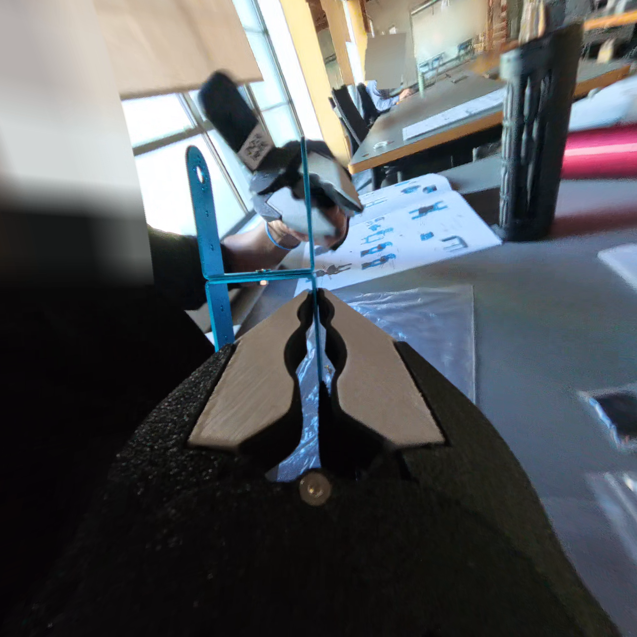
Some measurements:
From the viewpoint, the open instruction booklet near column 413, row 224 is farther than the spot at column 151, row 315 by approximately 3.5 inches.
The estimated depth of the spot at column 576, row 167 from the camera is 14.0 inches.
The spot at column 381, row 245 lies at roughly 17.3 inches from the camera.
Ranking the spot at column 191, row 103 and the spot at column 271, row 134 by depth, the farther comes out as the spot at column 271, row 134.
The spot at column 556, row 249 appears at a camera distance of 11.4 inches.
Along the camera's viewing axis, the spot at column 156, row 212 is 78.8 inches out.
The actual distance between the spot at column 151, row 315 and the open instruction booklet near column 413, row 224 is close to 16.5 inches.
